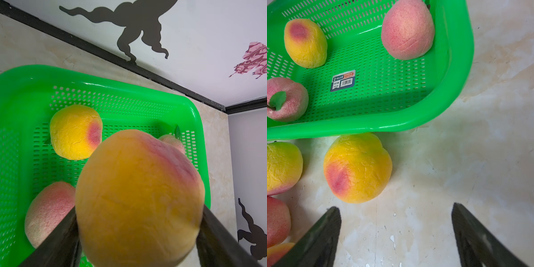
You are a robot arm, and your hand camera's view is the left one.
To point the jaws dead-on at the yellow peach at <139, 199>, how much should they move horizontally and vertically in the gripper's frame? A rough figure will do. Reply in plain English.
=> 0 cm right and 3 cm up, roughly.
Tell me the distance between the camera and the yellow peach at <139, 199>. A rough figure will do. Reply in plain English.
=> Close to 7 cm.
